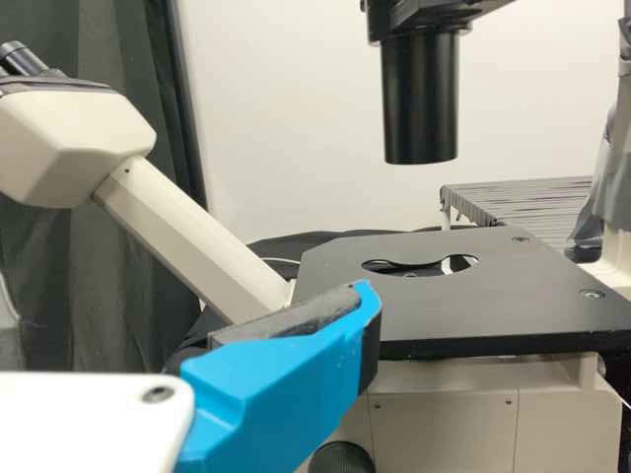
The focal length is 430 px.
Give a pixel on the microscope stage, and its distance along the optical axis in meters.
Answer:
(493,295), 0.255 meters

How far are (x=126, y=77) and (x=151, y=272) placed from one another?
505mm

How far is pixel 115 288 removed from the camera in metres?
1.07

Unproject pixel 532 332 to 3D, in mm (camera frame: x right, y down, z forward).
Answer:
(107, 47, 214)

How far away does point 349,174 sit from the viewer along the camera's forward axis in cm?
112.2

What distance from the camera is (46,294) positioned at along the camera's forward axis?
893 millimetres

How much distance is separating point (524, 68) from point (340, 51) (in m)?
0.43

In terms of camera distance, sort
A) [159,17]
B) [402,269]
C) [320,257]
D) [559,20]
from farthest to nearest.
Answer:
[159,17] → [559,20] → [320,257] → [402,269]

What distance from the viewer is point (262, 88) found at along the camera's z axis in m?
1.10

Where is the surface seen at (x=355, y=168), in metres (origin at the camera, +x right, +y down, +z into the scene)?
(0.103, -0.180, 1.115)

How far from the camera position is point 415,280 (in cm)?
28.6

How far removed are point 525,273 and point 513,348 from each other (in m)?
0.08

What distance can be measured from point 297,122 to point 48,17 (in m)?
0.56

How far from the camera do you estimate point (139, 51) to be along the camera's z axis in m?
1.10

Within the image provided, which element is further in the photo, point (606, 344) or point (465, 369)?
point (465, 369)

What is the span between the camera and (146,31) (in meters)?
1.12

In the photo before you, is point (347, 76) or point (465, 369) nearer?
point (465, 369)

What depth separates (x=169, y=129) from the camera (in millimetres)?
1133
